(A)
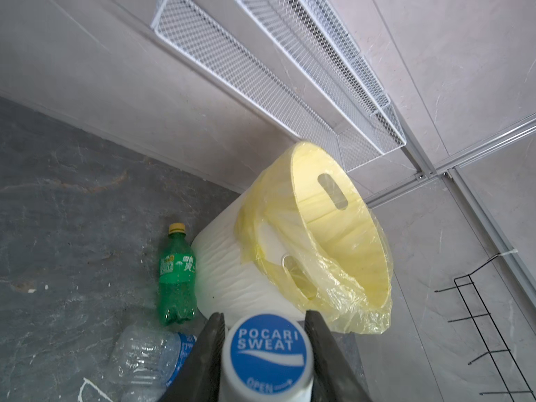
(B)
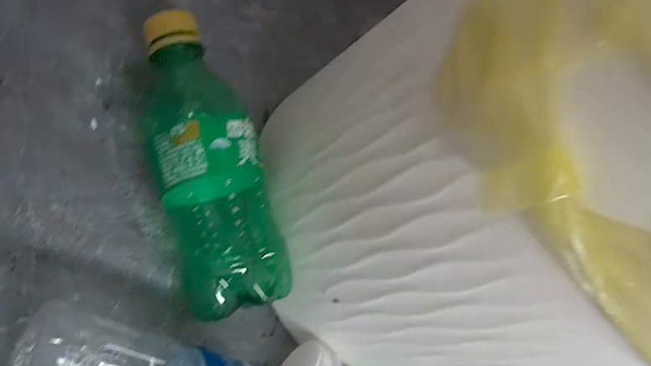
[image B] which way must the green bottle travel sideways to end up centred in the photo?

Right.

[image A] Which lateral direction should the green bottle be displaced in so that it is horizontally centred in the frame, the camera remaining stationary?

Right.

